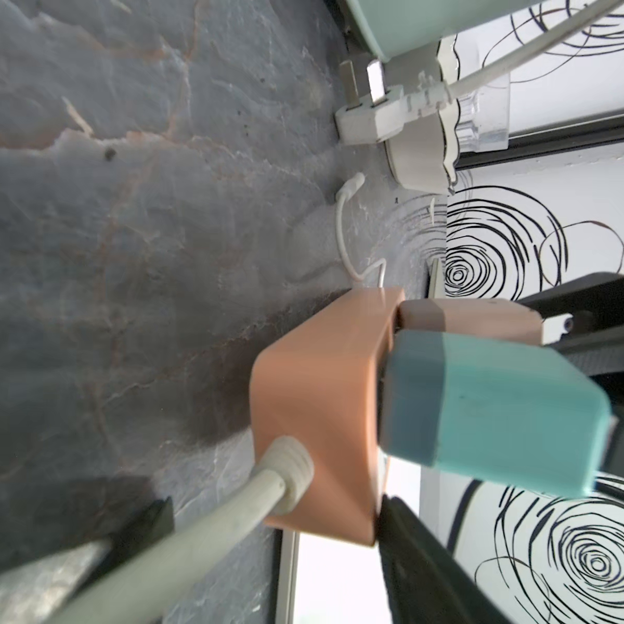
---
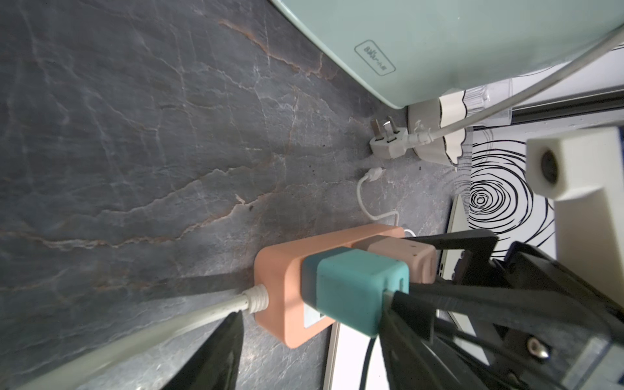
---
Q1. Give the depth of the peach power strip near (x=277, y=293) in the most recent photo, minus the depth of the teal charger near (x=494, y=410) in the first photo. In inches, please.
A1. 1.5

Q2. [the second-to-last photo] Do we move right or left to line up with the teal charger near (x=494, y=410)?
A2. right

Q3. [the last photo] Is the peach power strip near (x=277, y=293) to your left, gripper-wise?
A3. Yes.

